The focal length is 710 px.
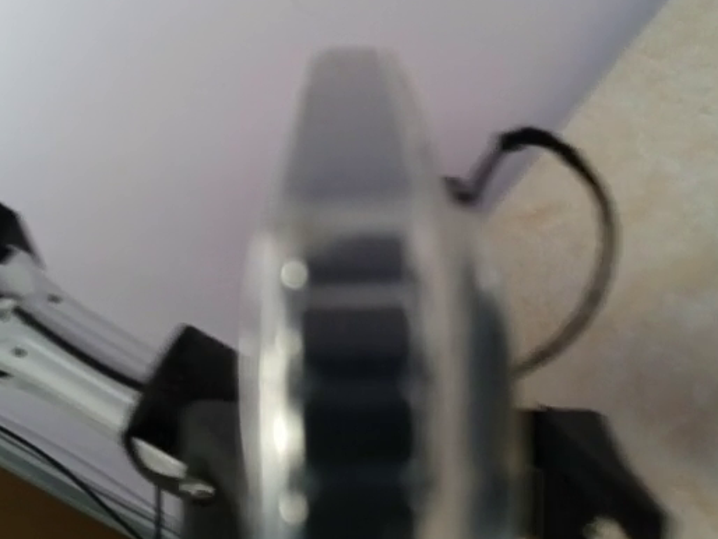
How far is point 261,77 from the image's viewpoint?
0.706 m

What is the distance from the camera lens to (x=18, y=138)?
68.7cm

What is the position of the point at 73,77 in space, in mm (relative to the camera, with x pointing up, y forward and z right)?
(194, 677, -287)

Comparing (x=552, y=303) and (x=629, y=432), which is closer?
(x=629, y=432)

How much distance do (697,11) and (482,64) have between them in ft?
0.736

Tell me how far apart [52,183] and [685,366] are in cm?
61.8

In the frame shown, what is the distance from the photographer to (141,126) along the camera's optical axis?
704 mm

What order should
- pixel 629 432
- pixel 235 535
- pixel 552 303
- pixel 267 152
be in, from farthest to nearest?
1. pixel 267 152
2. pixel 552 303
3. pixel 629 432
4. pixel 235 535

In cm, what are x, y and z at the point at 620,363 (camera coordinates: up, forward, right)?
(-6.1, 44.7, 17.1)

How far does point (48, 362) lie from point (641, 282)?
1.255 ft

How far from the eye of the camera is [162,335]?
780mm

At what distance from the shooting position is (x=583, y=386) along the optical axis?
46.4cm

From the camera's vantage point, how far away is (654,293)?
1.510ft

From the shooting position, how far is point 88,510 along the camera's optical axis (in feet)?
2.710

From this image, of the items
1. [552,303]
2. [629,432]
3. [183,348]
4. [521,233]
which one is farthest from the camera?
[521,233]

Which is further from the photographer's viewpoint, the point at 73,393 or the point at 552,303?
the point at 552,303

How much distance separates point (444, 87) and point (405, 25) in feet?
0.251

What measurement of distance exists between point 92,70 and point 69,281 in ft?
0.751

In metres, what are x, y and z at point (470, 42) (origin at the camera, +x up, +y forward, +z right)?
(0.238, 0.725, 0.116)

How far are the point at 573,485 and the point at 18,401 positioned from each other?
29.52 inches

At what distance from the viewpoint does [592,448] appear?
0.676ft

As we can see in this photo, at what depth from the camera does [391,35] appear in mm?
711

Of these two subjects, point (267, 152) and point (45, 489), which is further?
point (45, 489)
